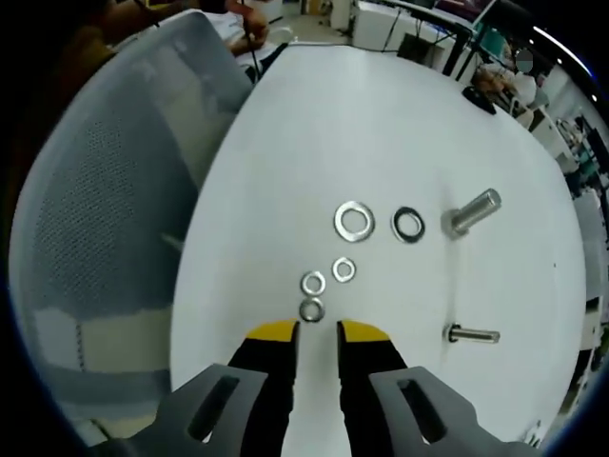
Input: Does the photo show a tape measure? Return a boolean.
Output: false
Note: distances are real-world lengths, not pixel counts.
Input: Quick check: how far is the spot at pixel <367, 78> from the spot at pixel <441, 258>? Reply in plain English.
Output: A string stretched from the spot at pixel <367, 78> to the spot at pixel <441, 258> would measure 29.7 cm.
